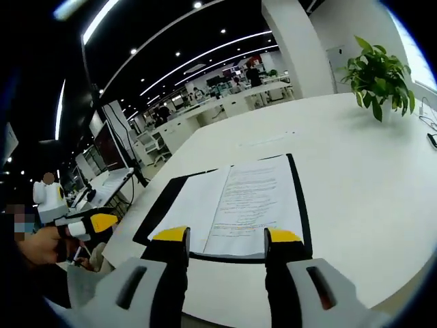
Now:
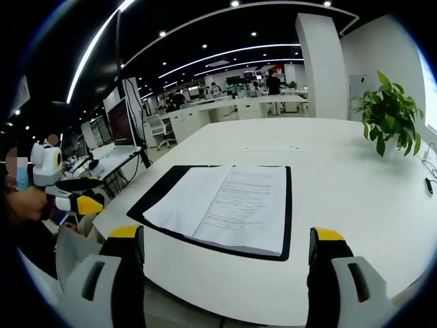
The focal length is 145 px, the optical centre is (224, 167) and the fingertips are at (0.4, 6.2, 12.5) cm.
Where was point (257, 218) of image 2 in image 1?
[268, 217]
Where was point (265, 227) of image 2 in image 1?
[280, 226]
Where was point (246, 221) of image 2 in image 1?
[258, 224]
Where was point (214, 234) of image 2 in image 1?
[226, 245]
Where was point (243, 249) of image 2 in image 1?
[261, 255]
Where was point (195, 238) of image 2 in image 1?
[207, 254]
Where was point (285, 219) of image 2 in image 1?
[299, 212]
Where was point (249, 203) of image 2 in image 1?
[257, 202]
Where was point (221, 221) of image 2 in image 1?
[231, 229]
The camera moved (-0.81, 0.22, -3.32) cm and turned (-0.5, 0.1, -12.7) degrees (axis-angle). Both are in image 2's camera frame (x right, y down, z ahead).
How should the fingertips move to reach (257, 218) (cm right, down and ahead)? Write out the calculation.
Match in image 1: (268, 217)
Lens distortion: small
With the camera's turn undone = (268, 217) rotated by (0.5, -0.1, 12.7) degrees = (256, 224)
Shift in y = 224 − 218 = 6 px, too small to triangulate
Depth ≈ 29.4 cm
Right of the camera ≈ 7.1 cm
Down from the camera ≈ 10.9 cm
From the fingertips = (right, down, depth) − fingertips = (7.1, 10.9, 29.4) − (0.4, 6.2, 12.5) = (6.7, 4.7, 16.9) cm
Would closing now pinch that exact spot? no
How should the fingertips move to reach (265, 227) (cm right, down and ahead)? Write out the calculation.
Match in image 1: (280, 226)
Lens distortion: too large to triangulate
Depth ≈ 26.6 cm
Right of the camera ≈ 8.4 cm
Down from the camera ≈ 12.1 cm
From the fingertips = (right, down, depth) − fingertips = (8.4, 12.1, 26.6) − (0.4, 6.2, 12.5) = (8.0, 5.9, 14.1) cm
Would closing now pinch that exact spot? no
